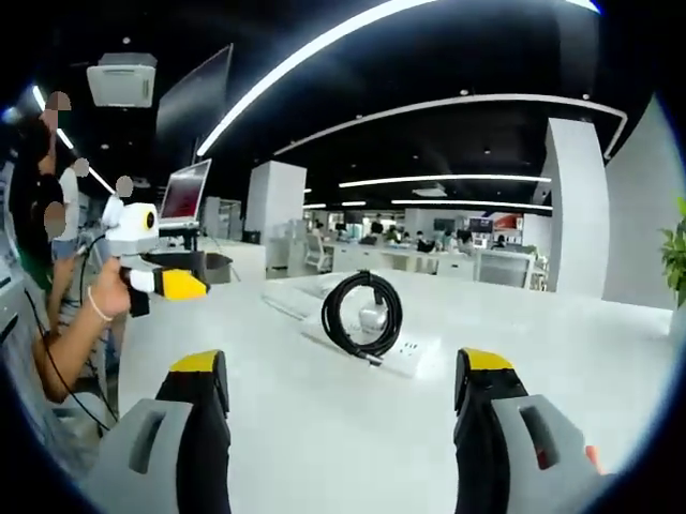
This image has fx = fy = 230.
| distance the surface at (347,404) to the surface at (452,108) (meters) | 3.2 |
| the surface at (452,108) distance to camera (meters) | 2.2 |
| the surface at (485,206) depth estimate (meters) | 4.6 |
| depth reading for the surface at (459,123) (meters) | 2.5 |
